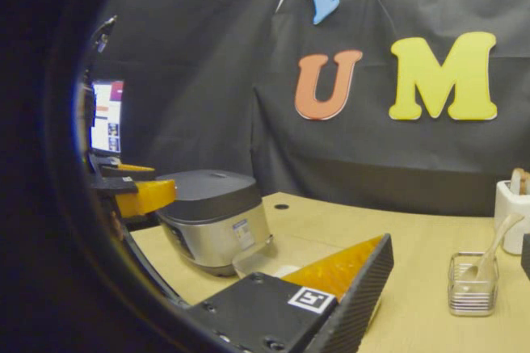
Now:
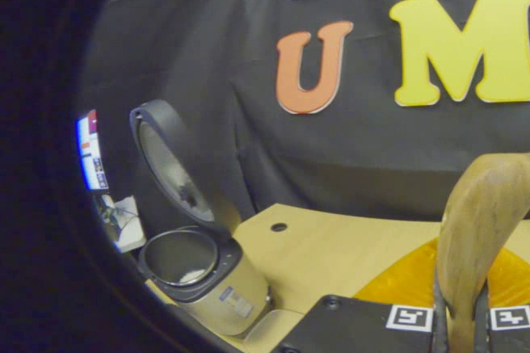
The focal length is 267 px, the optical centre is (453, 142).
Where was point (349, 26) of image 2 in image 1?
[359, 55]
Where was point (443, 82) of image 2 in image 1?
[425, 103]
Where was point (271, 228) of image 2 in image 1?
[275, 206]
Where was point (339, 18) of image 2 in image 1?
[352, 47]
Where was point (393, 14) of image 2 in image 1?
[393, 50]
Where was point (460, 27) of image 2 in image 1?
[440, 63]
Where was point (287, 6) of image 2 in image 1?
[309, 30]
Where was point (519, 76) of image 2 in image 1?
[479, 101]
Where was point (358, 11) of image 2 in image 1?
[367, 43]
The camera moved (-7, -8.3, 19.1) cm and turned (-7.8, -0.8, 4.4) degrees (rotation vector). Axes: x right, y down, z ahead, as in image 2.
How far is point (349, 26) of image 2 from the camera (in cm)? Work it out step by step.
In image 1: (359, 55)
Lens distortion: too large to triangulate
Depth ≈ 65.3 cm
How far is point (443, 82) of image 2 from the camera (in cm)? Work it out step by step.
In image 1: (425, 103)
Lens distortion: too large to triangulate
Depth ≈ 59.5 cm
